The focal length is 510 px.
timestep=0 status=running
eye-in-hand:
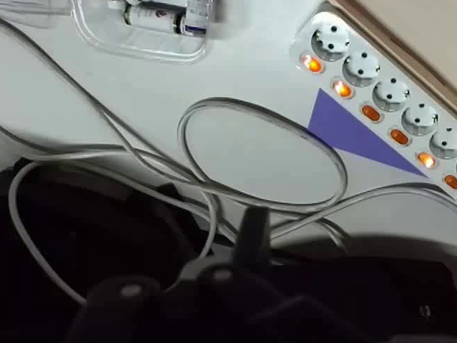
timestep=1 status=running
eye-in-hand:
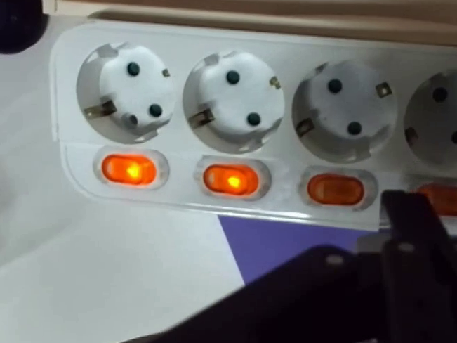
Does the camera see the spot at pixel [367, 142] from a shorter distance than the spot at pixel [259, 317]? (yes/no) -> no
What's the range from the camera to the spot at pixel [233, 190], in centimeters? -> 20.9 cm
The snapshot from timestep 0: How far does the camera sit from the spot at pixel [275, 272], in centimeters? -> 68.8 cm
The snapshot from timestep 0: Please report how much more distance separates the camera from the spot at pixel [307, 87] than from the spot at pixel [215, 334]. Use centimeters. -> 48.0 cm
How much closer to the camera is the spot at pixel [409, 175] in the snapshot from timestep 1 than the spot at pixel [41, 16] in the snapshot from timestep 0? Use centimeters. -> 46.7 cm
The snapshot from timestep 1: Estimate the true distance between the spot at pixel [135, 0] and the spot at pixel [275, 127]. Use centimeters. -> 8.8 cm
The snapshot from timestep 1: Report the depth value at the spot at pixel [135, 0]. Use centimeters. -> 23.4 cm
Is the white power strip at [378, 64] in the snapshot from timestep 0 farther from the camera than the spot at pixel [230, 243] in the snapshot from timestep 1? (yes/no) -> yes
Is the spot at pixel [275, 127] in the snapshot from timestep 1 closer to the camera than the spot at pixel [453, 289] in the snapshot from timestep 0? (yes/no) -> yes
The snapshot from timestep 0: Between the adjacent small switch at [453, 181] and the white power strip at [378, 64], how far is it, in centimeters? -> 16.3 cm
